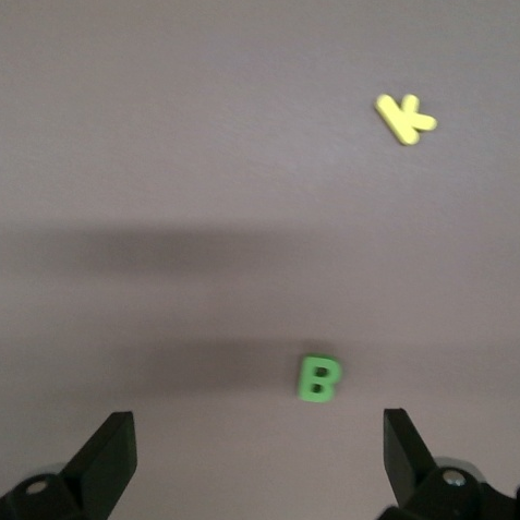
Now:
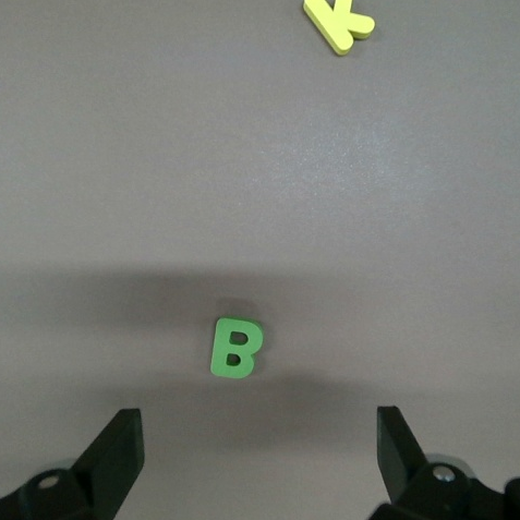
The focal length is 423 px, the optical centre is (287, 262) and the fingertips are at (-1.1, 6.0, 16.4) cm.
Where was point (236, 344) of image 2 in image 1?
[319, 376]
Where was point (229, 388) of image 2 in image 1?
[312, 410]
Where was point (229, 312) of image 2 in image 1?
[312, 351]
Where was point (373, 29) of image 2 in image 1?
[435, 127]
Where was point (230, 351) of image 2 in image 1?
[314, 381]
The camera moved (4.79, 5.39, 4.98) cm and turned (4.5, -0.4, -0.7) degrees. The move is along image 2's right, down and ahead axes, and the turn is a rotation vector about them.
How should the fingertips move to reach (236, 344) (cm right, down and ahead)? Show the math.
Match in image 1: (319, 376)
Lens distortion: small
Corrected for the turn = (319, 376) rotated by (-4.5, 0.4, 0.7) degrees = (321, 413)
Parallax in x = 321 - 236 = 85 px
Pixels from centre = 321 - 287 = 34 px
Depth = (focal length * move right - pixels from centre * move ahead) / parallax = (423 * 4.79 - 34 * 4.98) / 85 = (2026.17 - 169.32) / 85 = 1856.85 / 85 = 21.8 cm
Right of the camera = (x - centre x) * depth / focal length = (236 - 287) * 21.8 / 423 = -2.6 cm
Down from the camera = (y - centre y) * depth / focal length = (344 - 262) * 21.8 / 423 = 4.2 cm
Offset = (right, down, depth) - fingertips = (-2.6, 4.2, 21.8) - (-1.1, 6.0, 16.4) = (-1.5, -1.8, 5.4) cm
Between the fingers? no
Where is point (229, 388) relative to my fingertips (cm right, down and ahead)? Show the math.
Match in image 1: (312, 410)
Lens distortion: small
Corrected for the turn = (312, 410) rotated by (-4.5, 0.4, 0.7) degrees = (314, 449)
Parallax in x = 314 - 229 = 85 px
Pixels from centre = 314 - 287 = 27 px
Depth = (focal length * move right - pixels from centre * move ahead) / parallax = (423 * 4.79 - 27 * 4.98) / 85 = (2026.17 - 134.46) / 85 = 1891.71 / 85 = 22.3 cm
Right of the camera = (x - centre x) * depth / focal length = (229 - 287) * 22.3 / 423 = -3.1 cm
Down from the camera = (y - centre y) * depth / focal length = (388 - 262) * 22.3 / 423 = 6.6 cm
Offset = (right, down, depth) - fingertips = (-3.1, 6.6, 22.3) - (-1.1, 6.0, 16.4) = (-2.0, 0.6, 5.9) cm
Between the fingers? no
